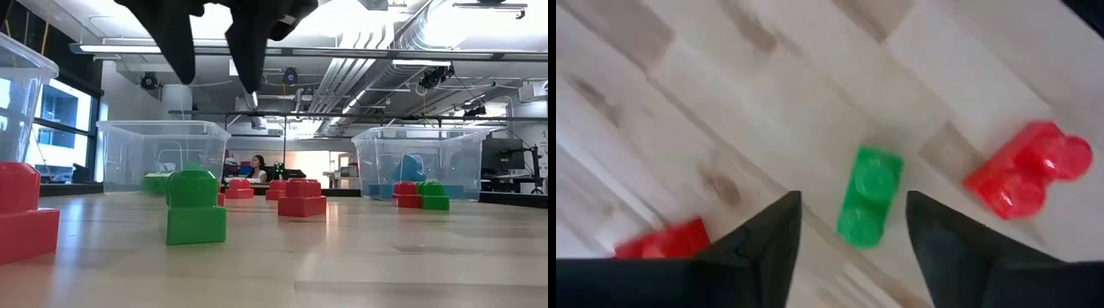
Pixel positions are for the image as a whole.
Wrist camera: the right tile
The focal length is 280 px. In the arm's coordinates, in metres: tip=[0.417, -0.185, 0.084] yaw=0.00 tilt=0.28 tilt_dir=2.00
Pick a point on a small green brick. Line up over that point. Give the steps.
Small green brick: at (868, 197)
Where the gripper would land: (860, 179)
Offset right in the image: about 0.005 m
Offset up in the image: about -0.012 m
Image right, in the arm's axes = (cos(yaw), sin(yaw)) = (cos(0.00), sin(0.00)) = (1.000, 0.000)
Image up, in the arm's axes = (-sin(yaw), cos(yaw)) = (0.000, 1.000)
Move = offset right * image right + offset up * image up = 0.005 * (1.000, 0.000) + (-0.012) * (0.000, 1.000) = (0.005, -0.012) m
Target = tip + move = (0.417, -0.185) + (0.005, -0.012) = (0.422, -0.197) m
Length of the move = sqrt(0.005^2 + (-0.012)^2) = 0.013 m
Lined up before moving (within 0.02 m)? 0.013 < 0.02, so yes
